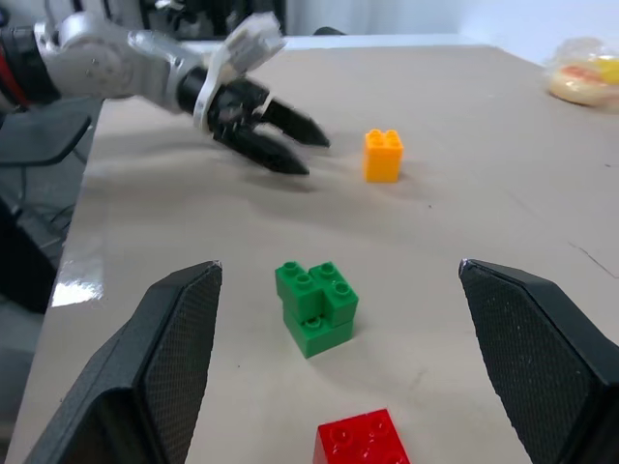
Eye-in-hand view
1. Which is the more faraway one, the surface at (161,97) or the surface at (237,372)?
The surface at (161,97) is farther.
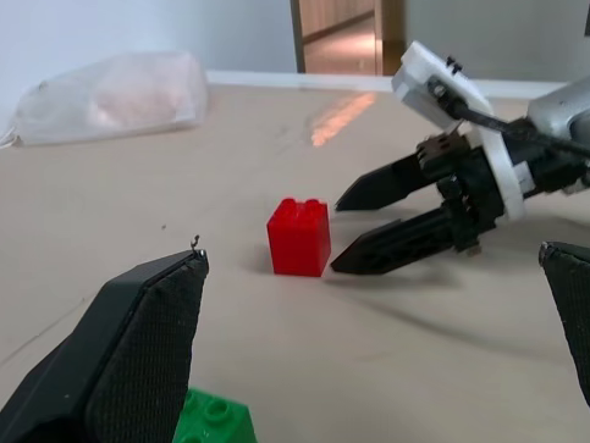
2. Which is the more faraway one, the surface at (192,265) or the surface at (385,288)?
The surface at (385,288) is farther.
